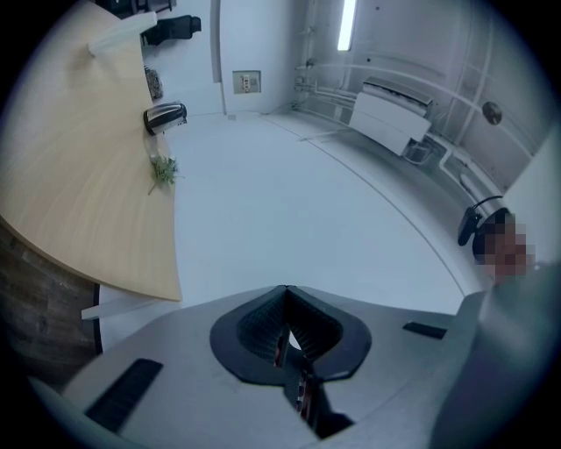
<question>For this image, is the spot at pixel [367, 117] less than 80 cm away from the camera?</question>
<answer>No</answer>
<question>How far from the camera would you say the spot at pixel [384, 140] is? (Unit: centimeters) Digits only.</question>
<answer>138</answer>
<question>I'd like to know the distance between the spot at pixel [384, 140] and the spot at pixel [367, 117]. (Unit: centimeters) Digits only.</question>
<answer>41</answer>
